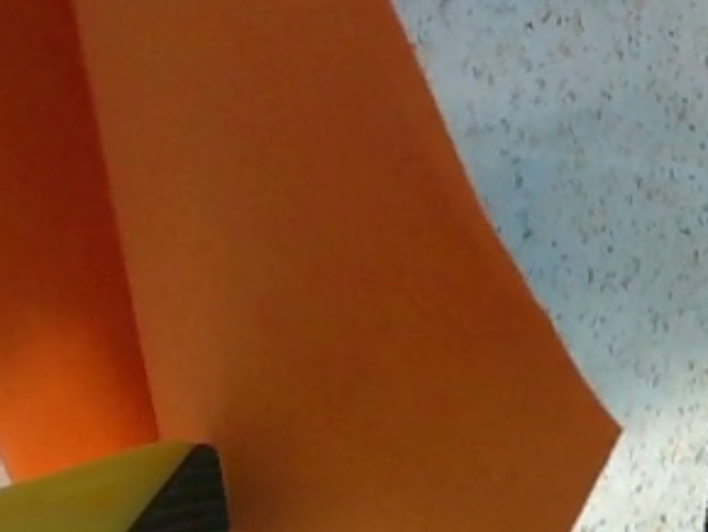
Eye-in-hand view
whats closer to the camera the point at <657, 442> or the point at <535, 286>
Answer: the point at <535, 286>
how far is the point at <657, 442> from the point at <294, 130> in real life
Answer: around 6.9 inches
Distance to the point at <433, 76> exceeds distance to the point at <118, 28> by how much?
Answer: around 2.2 inches
